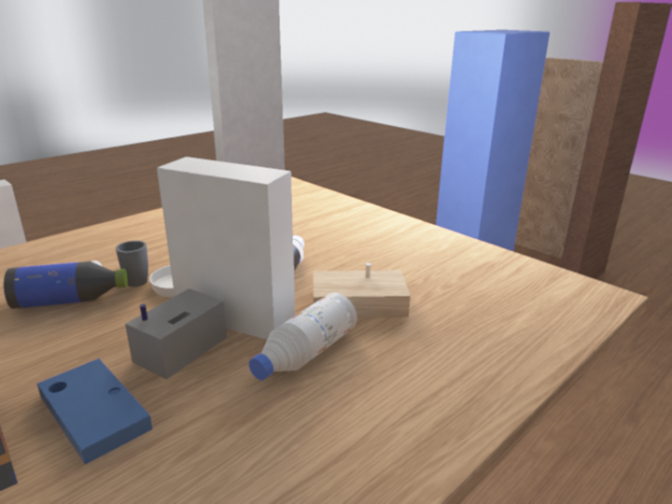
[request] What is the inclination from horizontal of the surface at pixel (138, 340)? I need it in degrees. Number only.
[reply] 90
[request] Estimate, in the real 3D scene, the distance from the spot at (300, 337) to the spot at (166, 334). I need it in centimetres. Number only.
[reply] 17
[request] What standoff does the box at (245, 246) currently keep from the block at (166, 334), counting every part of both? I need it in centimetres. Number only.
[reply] 1
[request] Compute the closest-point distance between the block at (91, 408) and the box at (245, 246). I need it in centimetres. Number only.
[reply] 15
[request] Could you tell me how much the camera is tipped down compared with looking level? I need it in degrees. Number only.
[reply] 25
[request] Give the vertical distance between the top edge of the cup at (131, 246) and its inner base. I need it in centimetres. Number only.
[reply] 6
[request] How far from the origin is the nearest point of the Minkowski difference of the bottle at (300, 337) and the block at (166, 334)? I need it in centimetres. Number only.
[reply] 9
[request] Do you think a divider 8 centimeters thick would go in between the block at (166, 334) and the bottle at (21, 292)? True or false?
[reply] true
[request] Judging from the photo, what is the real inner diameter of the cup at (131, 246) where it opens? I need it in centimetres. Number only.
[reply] 4
